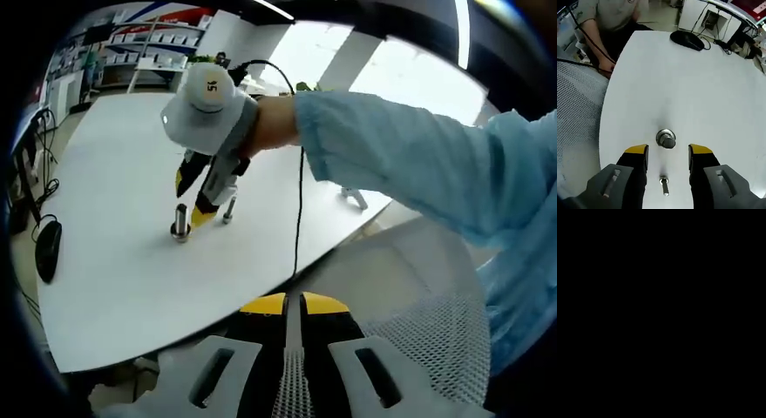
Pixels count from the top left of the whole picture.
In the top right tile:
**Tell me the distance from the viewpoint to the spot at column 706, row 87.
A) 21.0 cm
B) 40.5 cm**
A) 21.0 cm

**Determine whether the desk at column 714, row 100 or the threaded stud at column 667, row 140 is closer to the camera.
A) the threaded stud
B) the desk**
A) the threaded stud

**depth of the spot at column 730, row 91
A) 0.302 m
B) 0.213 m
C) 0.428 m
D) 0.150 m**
B) 0.213 m

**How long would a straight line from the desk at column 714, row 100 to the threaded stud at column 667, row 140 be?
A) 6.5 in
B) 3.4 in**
A) 6.5 in

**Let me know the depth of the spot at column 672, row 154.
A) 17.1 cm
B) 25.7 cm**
A) 17.1 cm

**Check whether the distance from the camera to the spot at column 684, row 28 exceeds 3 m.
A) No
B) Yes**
A) No

